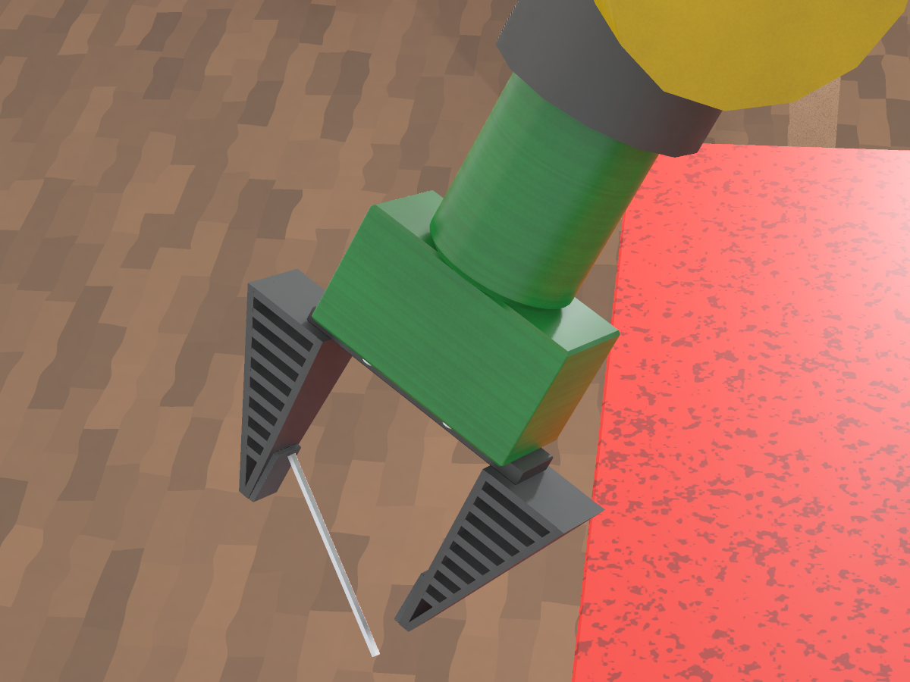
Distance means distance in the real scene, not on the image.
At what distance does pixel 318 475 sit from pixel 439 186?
0.680 m

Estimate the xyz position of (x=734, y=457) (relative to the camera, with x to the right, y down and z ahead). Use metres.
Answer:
(0.172, 0.072, 1.437)

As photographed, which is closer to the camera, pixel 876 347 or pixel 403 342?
pixel 403 342

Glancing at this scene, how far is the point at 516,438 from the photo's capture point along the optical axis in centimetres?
72.6

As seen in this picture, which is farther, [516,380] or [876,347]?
[876,347]

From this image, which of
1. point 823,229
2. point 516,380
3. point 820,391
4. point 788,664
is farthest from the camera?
point 823,229

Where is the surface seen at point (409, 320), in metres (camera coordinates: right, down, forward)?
(-0.014, -0.007, 0.736)

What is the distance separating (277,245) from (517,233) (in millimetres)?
2511

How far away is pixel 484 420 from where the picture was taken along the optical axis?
2.394ft

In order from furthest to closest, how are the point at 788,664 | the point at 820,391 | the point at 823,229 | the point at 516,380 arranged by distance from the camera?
the point at 823,229 > the point at 820,391 > the point at 788,664 > the point at 516,380

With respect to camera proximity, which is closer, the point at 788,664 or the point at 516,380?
the point at 516,380

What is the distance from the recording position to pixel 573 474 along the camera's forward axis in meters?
2.765

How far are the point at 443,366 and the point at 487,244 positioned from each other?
0.046 metres

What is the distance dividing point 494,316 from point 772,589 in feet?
2.142

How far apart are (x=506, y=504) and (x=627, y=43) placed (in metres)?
0.166

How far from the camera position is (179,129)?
11.414 feet

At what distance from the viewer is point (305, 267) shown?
315.6 cm

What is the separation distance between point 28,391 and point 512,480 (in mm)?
2264

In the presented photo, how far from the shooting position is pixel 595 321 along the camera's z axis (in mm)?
742

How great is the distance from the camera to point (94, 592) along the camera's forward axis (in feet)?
8.571

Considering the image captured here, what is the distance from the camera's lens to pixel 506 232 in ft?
2.323

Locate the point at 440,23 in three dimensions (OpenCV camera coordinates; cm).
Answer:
(-2.4, -50.8, 374.0)

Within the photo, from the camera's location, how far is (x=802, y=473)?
142.1 centimetres
